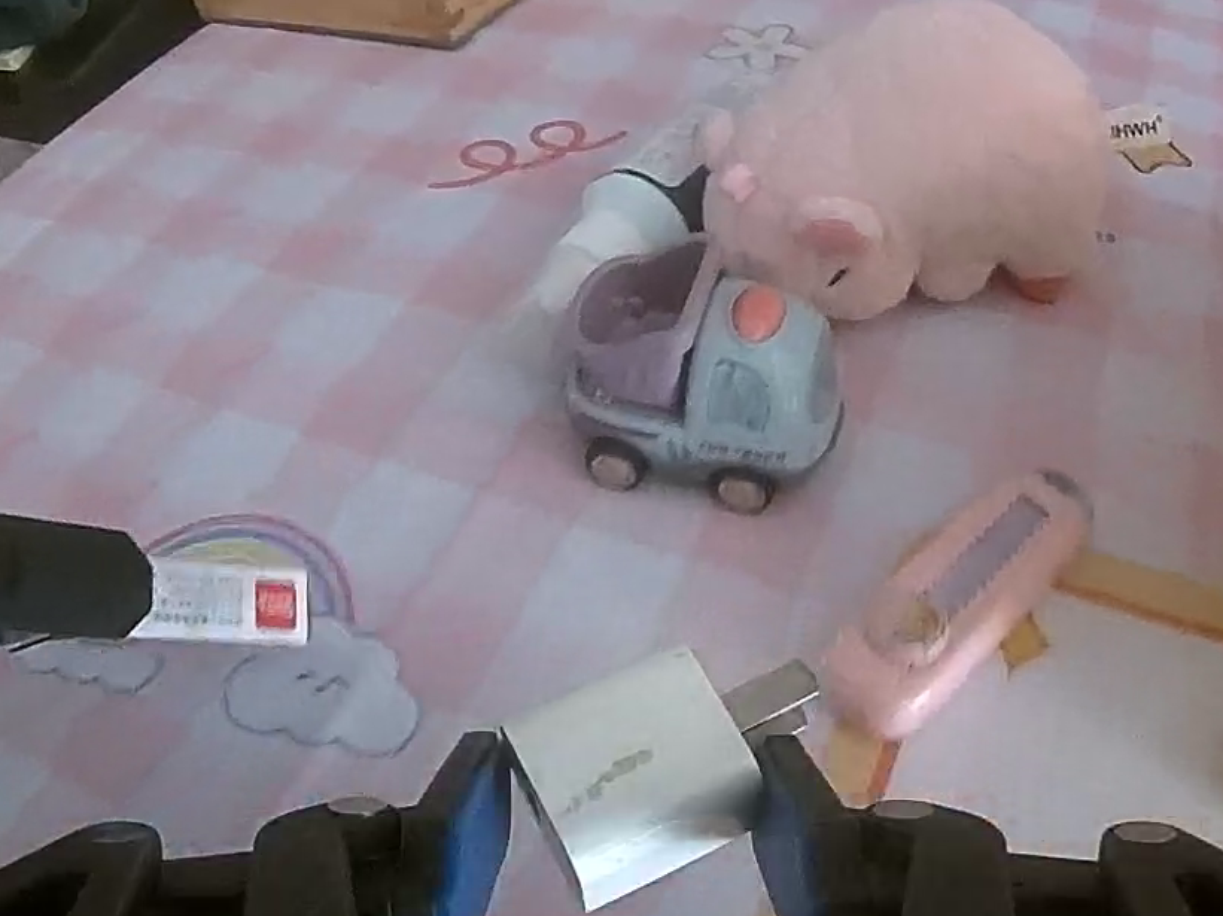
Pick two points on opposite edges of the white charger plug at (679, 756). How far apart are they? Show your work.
Physical span ≈ 2.5 cm
Opposite edges: (634, 665), (723, 844)
Apparent span = √((723 − 634)² + (844 − 665)²) = 200 px
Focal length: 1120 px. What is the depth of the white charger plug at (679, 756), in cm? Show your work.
Depth = focal length × physical span ÷ apparent span = 1120 × 2.5 ÷ 200 = 14.0 cm
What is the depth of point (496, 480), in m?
0.26
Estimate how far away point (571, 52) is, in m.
0.39
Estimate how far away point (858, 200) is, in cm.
24.5
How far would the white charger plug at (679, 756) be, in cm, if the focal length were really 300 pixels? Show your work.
Depth = focal length × physical span ÷ apparent span = 300 × 2.5 ÷ 200 = 3.8 cm
